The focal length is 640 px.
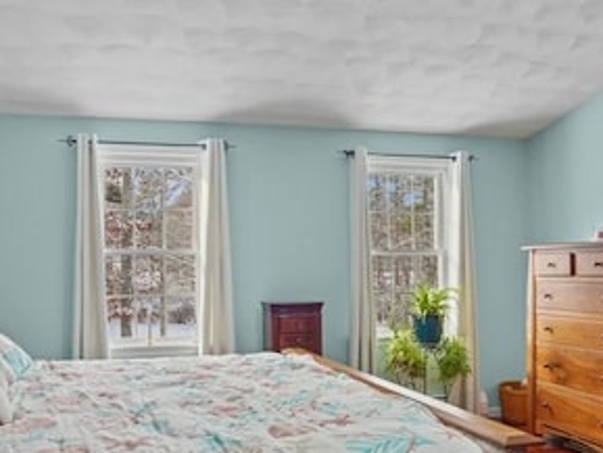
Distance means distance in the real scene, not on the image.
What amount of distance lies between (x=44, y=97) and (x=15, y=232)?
0.94 m

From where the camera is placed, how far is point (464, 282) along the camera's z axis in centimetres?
518

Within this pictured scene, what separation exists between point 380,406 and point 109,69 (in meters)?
2.89

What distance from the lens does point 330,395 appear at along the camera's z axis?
85.9 inches

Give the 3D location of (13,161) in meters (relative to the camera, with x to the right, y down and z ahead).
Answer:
(-2.00, -0.44, 4.38)

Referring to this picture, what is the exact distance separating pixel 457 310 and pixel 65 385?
3.51 m

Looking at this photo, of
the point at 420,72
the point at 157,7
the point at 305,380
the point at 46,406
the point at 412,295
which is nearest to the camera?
the point at 46,406

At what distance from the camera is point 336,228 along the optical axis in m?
5.02

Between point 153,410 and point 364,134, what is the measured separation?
11.8ft

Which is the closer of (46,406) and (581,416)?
(46,406)

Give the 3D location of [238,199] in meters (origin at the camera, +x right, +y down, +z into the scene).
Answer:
(-0.48, -0.19, 4.80)

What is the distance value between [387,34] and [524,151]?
7.19 feet

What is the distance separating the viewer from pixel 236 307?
472cm

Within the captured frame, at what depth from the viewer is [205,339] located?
14.9 ft

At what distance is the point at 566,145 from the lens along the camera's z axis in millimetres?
5164

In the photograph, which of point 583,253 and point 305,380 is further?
point 583,253

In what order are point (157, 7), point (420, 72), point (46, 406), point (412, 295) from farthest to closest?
point (412, 295) > point (420, 72) > point (157, 7) > point (46, 406)

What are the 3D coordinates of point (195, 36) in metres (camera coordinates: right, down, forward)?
(-0.63, -1.08, 3.78)

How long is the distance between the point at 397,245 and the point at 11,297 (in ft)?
9.80

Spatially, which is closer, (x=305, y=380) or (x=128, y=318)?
(x=305, y=380)

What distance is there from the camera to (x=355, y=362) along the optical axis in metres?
4.84

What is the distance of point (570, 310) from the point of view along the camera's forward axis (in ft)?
13.7

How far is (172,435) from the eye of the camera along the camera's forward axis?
5.47ft
